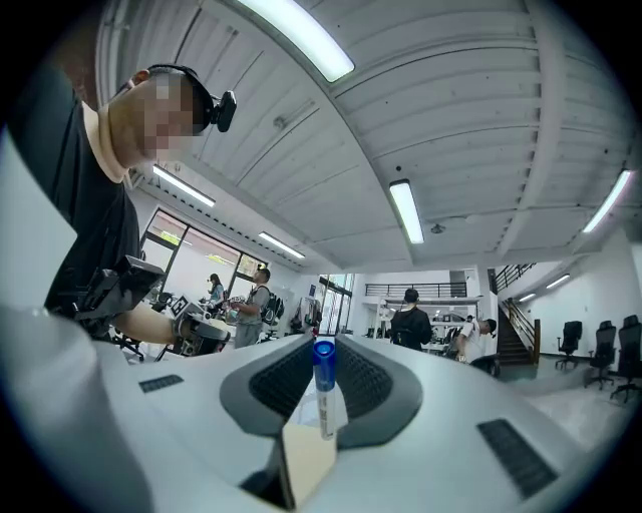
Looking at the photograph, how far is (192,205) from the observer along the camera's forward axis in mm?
2872

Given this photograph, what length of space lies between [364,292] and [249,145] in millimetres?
5169

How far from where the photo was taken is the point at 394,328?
1679 millimetres

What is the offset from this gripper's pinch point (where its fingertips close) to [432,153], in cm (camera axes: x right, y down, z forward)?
(109.7, -109.9, 102.5)

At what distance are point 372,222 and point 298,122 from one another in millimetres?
1780

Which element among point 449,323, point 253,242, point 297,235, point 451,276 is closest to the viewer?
point 449,323

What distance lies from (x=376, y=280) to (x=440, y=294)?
3.49 metres

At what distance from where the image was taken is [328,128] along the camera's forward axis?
1.19 meters

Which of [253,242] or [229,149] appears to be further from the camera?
[253,242]

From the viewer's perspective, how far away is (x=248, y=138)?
4.462ft

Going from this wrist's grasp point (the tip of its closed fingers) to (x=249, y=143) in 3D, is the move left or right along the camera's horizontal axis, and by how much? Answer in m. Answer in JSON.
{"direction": "left", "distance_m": 0.858}

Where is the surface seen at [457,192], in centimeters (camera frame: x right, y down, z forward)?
(165.7, -81.3, 141.2)

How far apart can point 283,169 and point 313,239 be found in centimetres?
182.5

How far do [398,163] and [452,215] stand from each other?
1211 mm

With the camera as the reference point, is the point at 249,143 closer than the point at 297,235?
Yes

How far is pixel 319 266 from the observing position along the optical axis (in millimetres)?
4741

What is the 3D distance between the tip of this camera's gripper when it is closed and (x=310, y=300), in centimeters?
538.5

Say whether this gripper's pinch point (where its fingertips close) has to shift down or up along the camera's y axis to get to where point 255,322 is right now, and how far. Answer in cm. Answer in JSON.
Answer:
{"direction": "down", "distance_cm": 72.0}

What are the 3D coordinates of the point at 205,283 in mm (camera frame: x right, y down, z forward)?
(-3131, 644, 3420)

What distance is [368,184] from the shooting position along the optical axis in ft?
5.68

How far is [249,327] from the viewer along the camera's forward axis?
164.9 centimetres

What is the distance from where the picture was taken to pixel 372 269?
3855mm

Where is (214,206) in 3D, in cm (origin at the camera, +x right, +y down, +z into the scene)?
(-236.7, -113.3, 279.6)

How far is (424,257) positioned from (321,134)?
3.11 metres

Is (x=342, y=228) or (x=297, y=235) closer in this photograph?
(x=342, y=228)

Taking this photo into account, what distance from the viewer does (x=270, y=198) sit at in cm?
234.0

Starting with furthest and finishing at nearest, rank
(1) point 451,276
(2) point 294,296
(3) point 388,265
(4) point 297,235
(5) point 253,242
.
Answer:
(1) point 451,276, (2) point 294,296, (5) point 253,242, (3) point 388,265, (4) point 297,235
